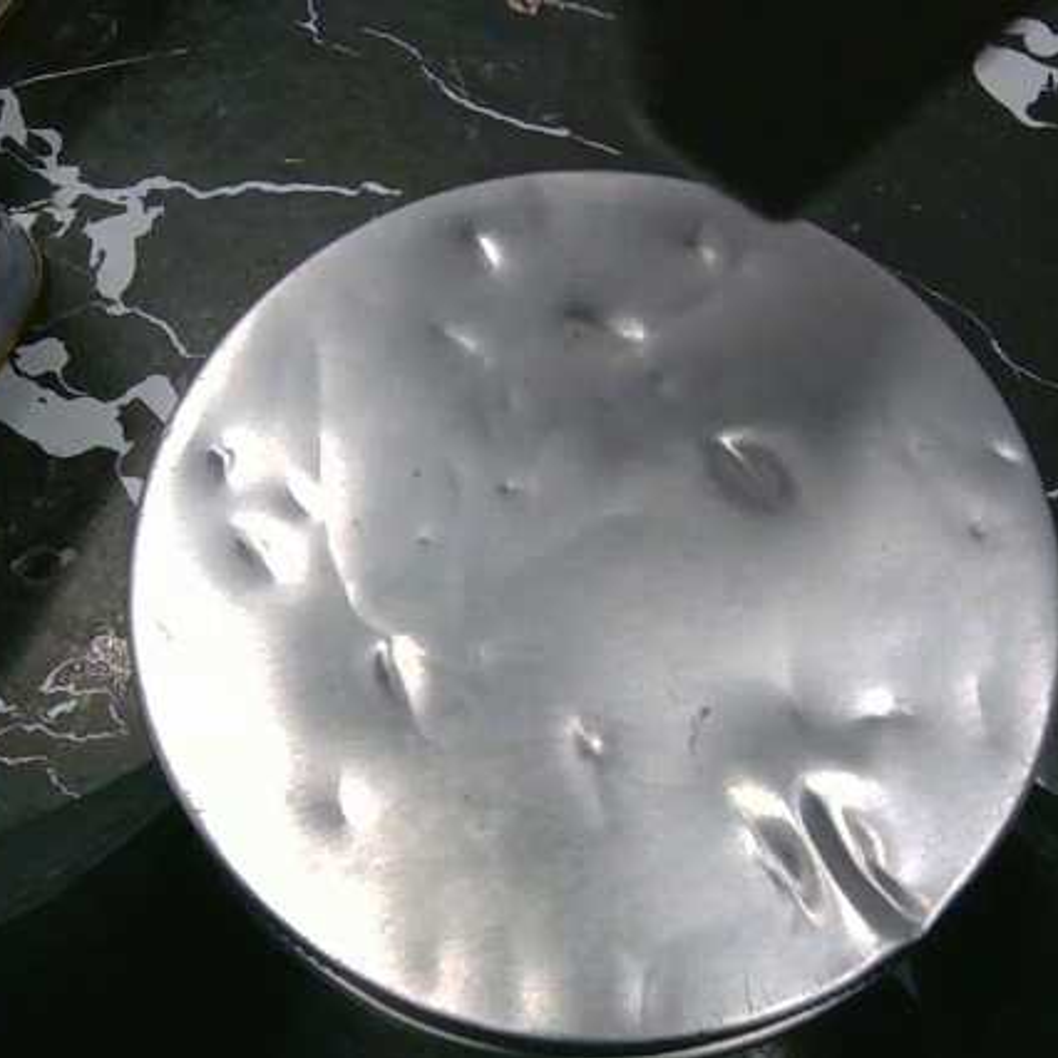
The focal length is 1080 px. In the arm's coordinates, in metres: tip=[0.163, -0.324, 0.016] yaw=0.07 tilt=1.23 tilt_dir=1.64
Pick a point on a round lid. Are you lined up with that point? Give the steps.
Round lid: at (597, 572)
Where the gripper would land if lowered vertically: (587, 734)
Error right in the image ≈ 0.000 m
Error up in the image ≈ -0.001 m
Image right, in the arm's axes = (cos(yaw), sin(yaw)) = (cos(0.07), sin(0.07)) = (0.998, 0.070)
Image up, in the arm's axes = (-sin(yaw), cos(yaw)) = (-0.070, 0.998)
Move = error right × image right + error up × image up = 0.000 × (0.998, 0.070) + (-0.001) × (-0.070, 0.998) = (0.000, -0.001) m
Goal = tip + move = (0.163, -0.324) + (0.000, -0.001) = (0.163, -0.325) m
Distance to move = √(0.000² + (-0.001)²) = 0.001 m
Lined up (within 0.02 m)? 0.001 < 0.02, so yes
